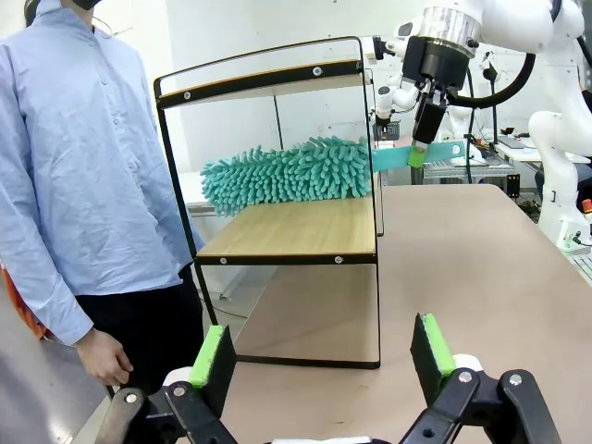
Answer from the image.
Q: Estimate depth: point (369, 344). A rough figure will do. Tell me briefly.
A: The camera is 17 inches from point (369, 344).
Q: So is point (398, 189) further from the camera than 20 inches, would you say?
A: Yes
Q: what is distance between point (470, 202) and point (93, 416)
A rough figure will do. Tell me briefly.
A: 71 inches or so.
Q: Judge whether point (233, 145) lies more than 200 inches away from the camera.
A: No
Q: Camera distance of point (470, 202)? A rough figure will do. Tell me briefly.
A: It's about 33 inches away.
Q: Measure the straight-line distance from point (63, 268) to point (398, 189). A rough figure will do. Tell me briefly.
A: It comes to 37 inches.
Q: Is point (93, 416) located more distant from the camera compared to point (63, 268)?
A: Yes
Q: Depth of point (95, 412) from the viewer? A rough figure will do. Tell me briefly.
A: It's 50 inches away.
